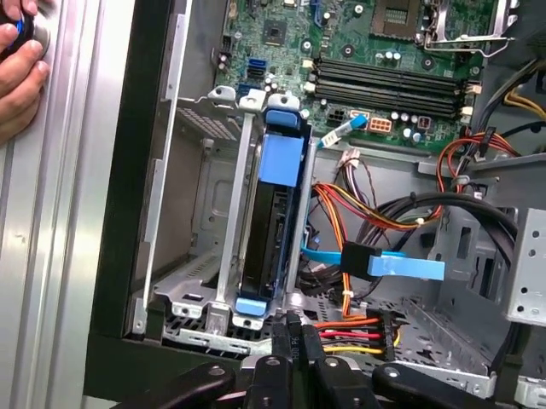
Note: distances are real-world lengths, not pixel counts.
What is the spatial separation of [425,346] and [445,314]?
0.307ft

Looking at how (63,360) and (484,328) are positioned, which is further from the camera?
(63,360)

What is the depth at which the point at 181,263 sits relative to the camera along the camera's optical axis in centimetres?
31.2

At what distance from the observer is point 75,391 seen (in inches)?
14.43

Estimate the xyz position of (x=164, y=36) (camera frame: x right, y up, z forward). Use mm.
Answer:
(-55, 88, 170)

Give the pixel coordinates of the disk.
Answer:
(265,231)

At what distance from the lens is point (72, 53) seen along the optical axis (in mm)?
351

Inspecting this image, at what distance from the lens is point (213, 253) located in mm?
333

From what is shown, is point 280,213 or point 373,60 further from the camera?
point 373,60

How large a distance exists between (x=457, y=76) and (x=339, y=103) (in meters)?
0.114

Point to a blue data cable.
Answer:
[405,267]

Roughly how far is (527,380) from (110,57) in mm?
430

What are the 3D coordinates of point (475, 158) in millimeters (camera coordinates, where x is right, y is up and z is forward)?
(182, 45, 300)

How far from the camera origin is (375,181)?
0.333 m

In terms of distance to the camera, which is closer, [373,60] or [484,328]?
[484,328]

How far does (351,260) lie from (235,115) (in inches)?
5.04

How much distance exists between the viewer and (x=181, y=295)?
20.4 cm

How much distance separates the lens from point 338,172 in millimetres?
325

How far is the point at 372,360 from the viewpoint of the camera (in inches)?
6.49
